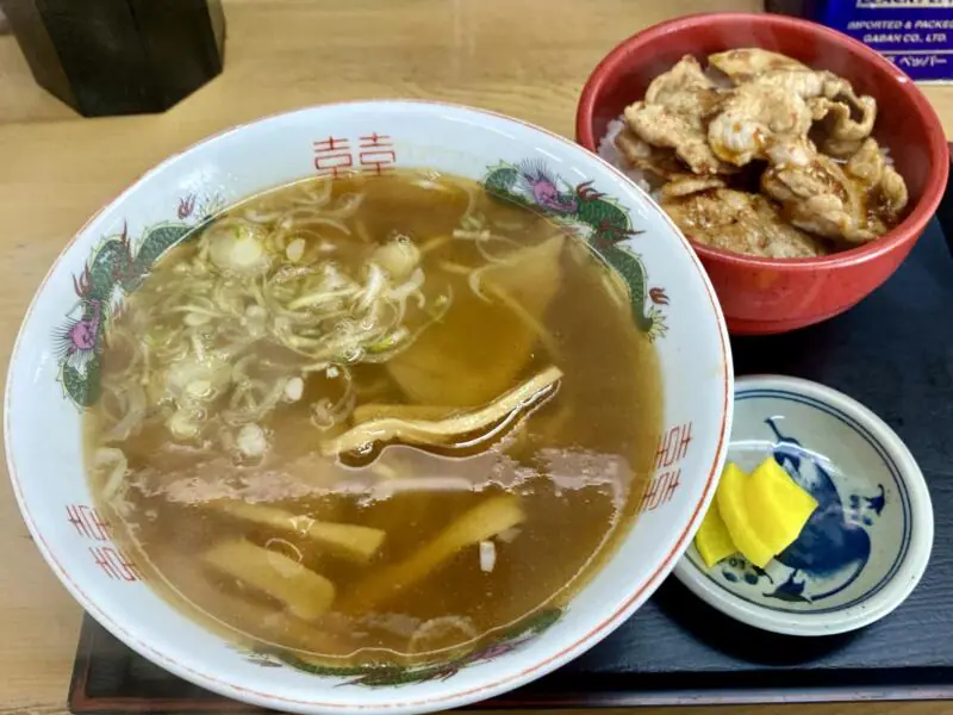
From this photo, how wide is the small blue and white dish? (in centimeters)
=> Somewhere near 8.7 cm.
